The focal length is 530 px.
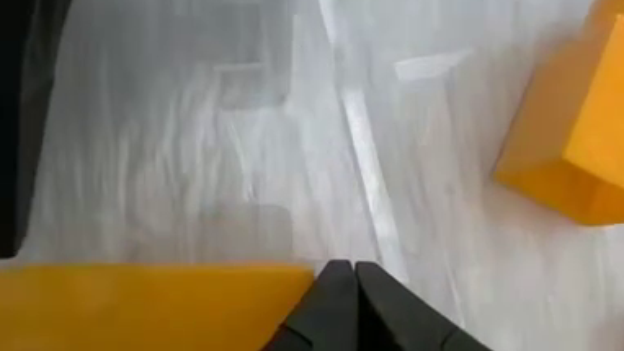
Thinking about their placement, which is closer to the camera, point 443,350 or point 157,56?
point 443,350

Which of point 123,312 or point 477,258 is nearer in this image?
point 123,312

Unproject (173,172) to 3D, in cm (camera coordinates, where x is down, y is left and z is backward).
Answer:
(-0.1, 3.5, -13.3)

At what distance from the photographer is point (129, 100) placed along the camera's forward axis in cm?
13.4

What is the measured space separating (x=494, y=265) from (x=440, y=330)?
7.6cm

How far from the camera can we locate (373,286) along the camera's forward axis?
0.091 m

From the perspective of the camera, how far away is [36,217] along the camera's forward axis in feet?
0.415

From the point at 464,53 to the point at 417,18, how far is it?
0.016m

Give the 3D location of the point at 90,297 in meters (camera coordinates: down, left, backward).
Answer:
(0.022, 0.040, -0.093)

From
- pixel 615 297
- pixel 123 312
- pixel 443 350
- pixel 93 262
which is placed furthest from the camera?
pixel 615 297

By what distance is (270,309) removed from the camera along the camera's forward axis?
0.096m

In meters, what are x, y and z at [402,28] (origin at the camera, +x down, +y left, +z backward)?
(-0.041, -0.025, -0.150)

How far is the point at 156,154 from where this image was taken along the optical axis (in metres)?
0.133

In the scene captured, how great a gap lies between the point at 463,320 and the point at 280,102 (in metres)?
0.075

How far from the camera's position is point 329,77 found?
14.4cm

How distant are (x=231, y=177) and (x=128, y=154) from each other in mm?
26

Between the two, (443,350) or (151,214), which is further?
(151,214)

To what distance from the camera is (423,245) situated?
14.1cm

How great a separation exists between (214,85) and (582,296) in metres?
0.115

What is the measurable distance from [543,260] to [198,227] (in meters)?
0.093

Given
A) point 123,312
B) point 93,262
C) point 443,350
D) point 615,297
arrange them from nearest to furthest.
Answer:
point 443,350, point 123,312, point 93,262, point 615,297

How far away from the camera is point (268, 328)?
0.095 m

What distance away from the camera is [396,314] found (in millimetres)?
80
